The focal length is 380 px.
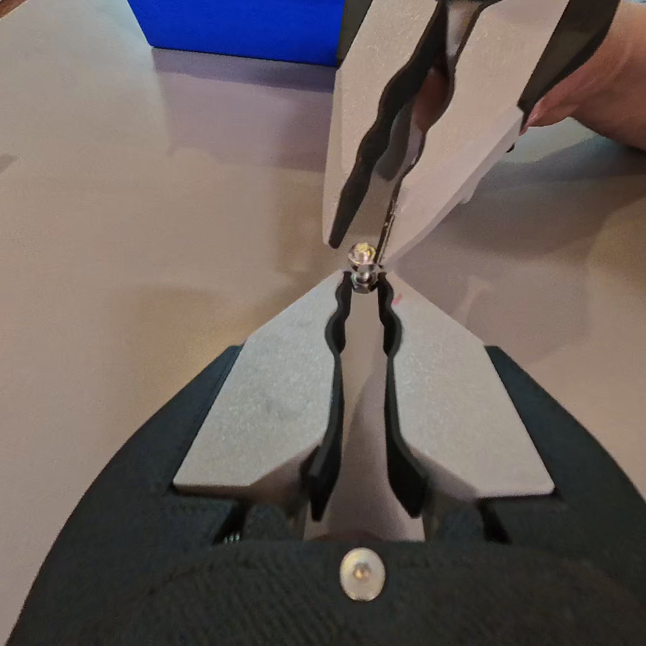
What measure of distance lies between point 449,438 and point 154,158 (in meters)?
0.278

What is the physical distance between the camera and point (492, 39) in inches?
4.49

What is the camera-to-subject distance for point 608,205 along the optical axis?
0.775 ft

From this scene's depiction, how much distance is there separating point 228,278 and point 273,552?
0.593ft

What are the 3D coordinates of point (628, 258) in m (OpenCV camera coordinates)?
(0.191, -0.040, 0.214)

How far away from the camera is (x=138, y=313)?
21.2cm

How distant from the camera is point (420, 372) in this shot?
0.281 feet

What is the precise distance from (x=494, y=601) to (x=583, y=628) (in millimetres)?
10

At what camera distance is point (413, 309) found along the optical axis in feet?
0.348

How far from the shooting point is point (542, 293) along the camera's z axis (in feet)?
0.674

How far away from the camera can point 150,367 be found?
19.7 cm

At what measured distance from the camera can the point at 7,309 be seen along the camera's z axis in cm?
21.6

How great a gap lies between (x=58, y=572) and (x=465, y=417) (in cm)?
6.9

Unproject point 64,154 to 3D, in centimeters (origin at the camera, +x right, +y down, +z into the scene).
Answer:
(-17.0, -11.4, 27.5)

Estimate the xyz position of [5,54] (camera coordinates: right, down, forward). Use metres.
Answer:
(-0.255, -0.220, 0.337)

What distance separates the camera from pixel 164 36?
327 millimetres

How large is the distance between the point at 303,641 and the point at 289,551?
1.0 centimetres

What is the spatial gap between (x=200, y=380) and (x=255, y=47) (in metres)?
0.338
